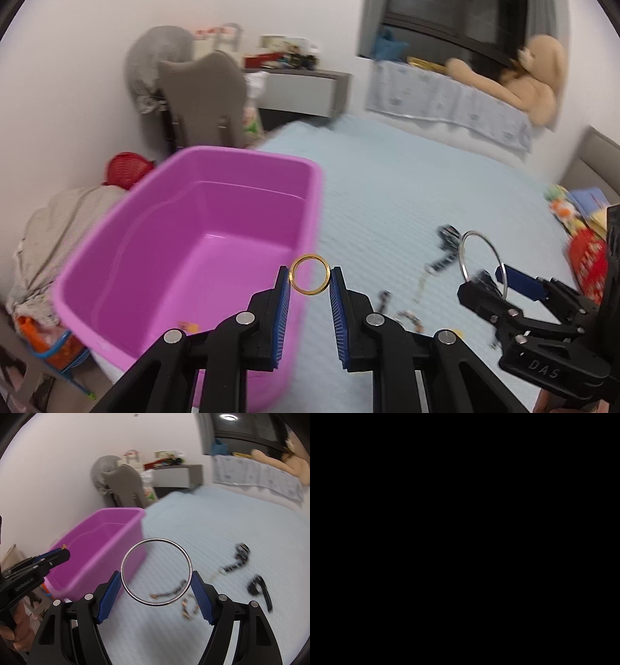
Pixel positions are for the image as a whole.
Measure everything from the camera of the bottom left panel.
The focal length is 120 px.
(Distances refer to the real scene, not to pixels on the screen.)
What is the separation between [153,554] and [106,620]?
295 mm

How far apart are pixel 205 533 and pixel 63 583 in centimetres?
63.4

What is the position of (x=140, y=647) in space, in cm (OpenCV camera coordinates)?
(-3.6, 25.2, 21.5)

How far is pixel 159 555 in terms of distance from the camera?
455 millimetres

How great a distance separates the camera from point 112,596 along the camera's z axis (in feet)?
0.296

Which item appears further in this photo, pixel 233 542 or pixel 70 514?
pixel 70 514

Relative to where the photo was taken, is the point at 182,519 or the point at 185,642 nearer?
the point at 185,642

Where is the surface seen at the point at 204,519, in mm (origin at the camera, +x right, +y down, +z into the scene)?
(271, -146, 605)

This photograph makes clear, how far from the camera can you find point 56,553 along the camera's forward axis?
4.87 inches

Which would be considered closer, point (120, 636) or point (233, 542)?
point (120, 636)

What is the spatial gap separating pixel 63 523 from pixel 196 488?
147.0cm

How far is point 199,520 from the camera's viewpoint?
601mm

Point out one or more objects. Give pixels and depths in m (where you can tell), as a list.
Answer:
- tub (108, 537)
- dark watch (241, 553): 0.363 m
- light blue bed (223, 521): 0.560 m
- beaded bracelet (169, 592)
- large silver bangle (126, 558)
- dark strap (266, 594)

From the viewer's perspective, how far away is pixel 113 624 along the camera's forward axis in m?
0.271

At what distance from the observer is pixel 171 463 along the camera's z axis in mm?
943

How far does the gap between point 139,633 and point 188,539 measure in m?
0.406

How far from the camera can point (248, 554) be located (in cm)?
36.7

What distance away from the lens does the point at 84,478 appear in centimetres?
102.2
